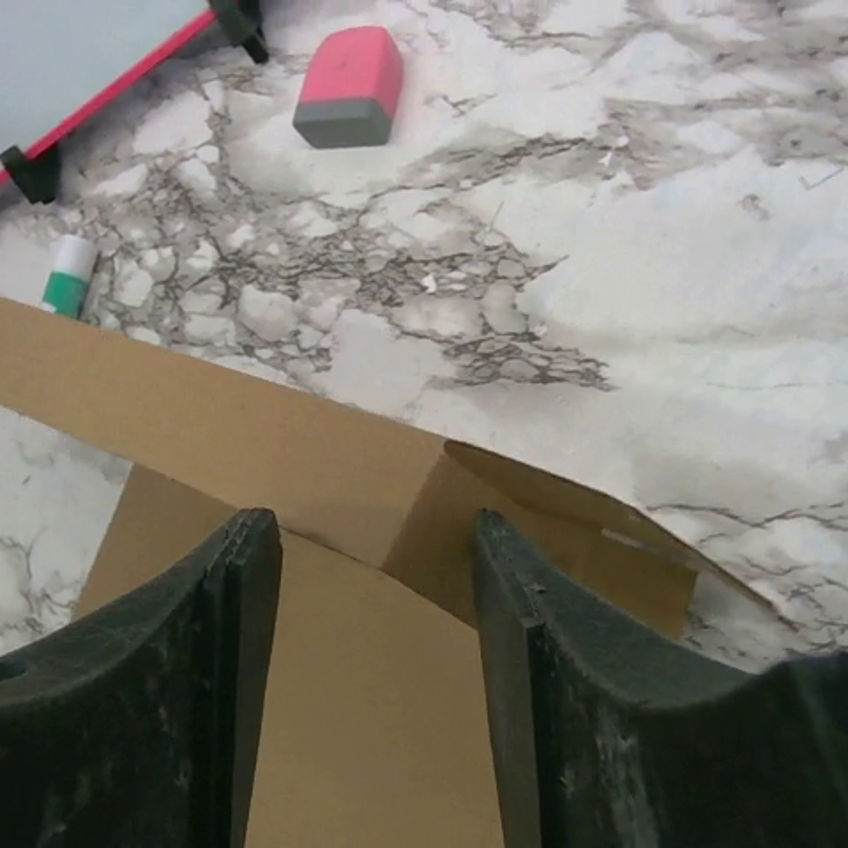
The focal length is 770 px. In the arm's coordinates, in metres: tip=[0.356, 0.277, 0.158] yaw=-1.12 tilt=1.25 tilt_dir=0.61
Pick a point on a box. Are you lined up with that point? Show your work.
Box: at (371, 769)
Where the gripper would land if lowered straight down: (373, 526)
Error right in the picture ≈ -0.075 m
Error up in the picture ≈ -0.056 m
Picture right, in the arm's axes = (cos(yaw), sin(yaw)) = (cos(-1.12), sin(-1.12)) = (0.436, -0.900)
Picture up, in the arm's axes = (-sin(yaw), cos(yaw)) = (0.900, 0.436)
Move = error right × picture right + error up × picture up = -0.075 × (0.436, -0.900) + (-0.056) × (0.900, 0.436) = (-0.083, 0.043) m
Goal = tip + move = (0.356, 0.277) + (-0.083, 0.043) = (0.273, 0.320) m
Length of the move = √((-0.083)² + 0.043²) = 0.093 m
Lined up (within 0.02 m)? 0.093 ≥ 0.02, so no
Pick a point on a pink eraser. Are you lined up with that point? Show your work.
Pink eraser: at (350, 87)
Where the gripper would land if lowered straight down: (373, 526)
Error right in the picture ≈ -0.068 m
Error up in the picture ≈ 0.229 m
Picture right, in the arm's axes = (cos(yaw), sin(yaw)) = (cos(-1.12), sin(-1.12)) = (0.436, -0.900)
Picture up, in the arm's axes = (-sin(yaw), cos(yaw)) = (0.900, 0.436)
Move = error right × picture right + error up × picture up = -0.068 × (0.436, -0.900) + 0.229 × (0.900, 0.436) = (0.176, 0.161) m
Goal = tip + move = (0.356, 0.277) + (0.176, 0.161) = (0.532, 0.438) m
Length of the move = √(0.176² + 0.161²) = 0.239 m
Lined up (within 0.02 m)? 0.239 ≥ 0.02, so no
